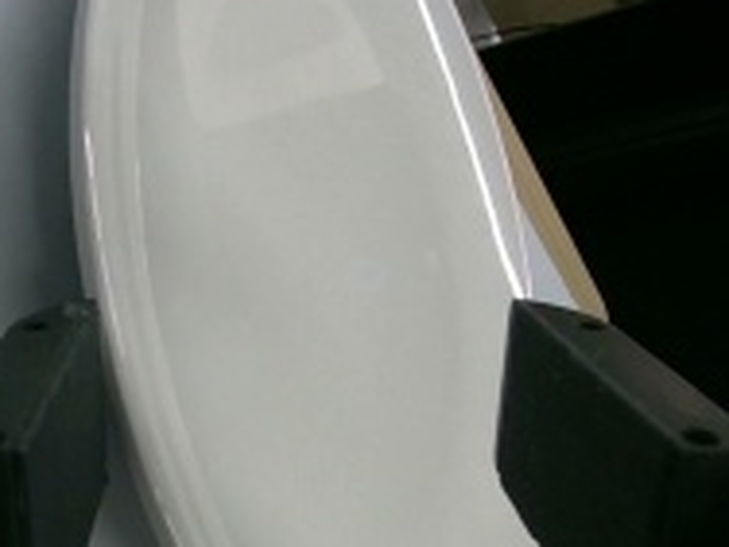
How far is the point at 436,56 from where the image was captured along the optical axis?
255mm

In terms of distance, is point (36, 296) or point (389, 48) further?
point (389, 48)

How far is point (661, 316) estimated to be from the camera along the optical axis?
1.235 meters

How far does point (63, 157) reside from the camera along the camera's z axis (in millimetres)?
127

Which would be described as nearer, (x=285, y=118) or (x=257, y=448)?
(x=257, y=448)

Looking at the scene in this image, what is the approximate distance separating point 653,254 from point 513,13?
53.3 centimetres

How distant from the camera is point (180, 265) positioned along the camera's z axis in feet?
0.448

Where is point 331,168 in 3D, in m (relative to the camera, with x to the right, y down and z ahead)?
(-0.009, -0.025, 0.205)

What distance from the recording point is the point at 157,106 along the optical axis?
0.451ft

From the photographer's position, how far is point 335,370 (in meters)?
0.189

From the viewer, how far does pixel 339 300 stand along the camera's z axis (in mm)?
196

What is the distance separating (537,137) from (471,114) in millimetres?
1099

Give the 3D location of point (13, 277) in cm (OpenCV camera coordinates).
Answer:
(-4.9, 0.0, 11.3)

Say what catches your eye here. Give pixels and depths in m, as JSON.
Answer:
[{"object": "single white plate", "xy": [312, 323], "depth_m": 0.183}]

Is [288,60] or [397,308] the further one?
[397,308]

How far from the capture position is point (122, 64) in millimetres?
96

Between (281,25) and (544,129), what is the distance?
46.63 inches

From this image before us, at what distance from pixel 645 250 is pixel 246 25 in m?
1.166
